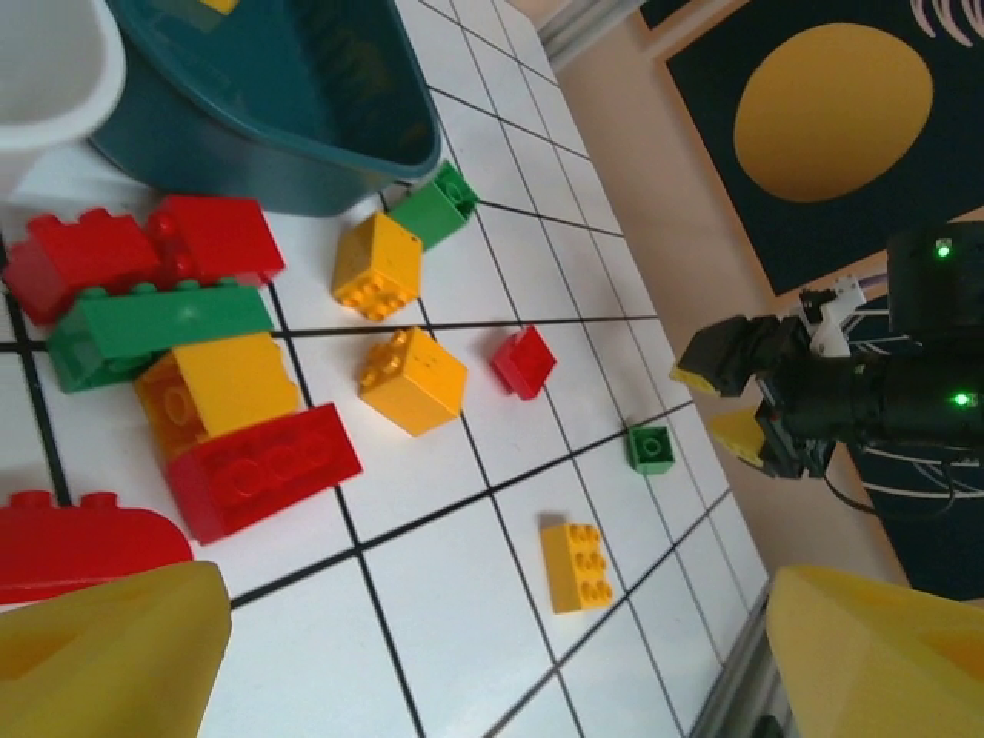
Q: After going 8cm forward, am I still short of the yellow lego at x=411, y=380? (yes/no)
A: yes
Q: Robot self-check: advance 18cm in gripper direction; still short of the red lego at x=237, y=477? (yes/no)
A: no
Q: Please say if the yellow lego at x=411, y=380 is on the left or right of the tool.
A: left
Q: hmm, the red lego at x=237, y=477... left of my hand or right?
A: left
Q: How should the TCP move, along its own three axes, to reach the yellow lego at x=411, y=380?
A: left 3.8cm; down 5.5cm; forward 17.8cm
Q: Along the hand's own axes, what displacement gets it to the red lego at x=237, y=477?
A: left 8.7cm; down 5.1cm; forward 9.9cm
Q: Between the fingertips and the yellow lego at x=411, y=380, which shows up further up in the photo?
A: the yellow lego at x=411, y=380
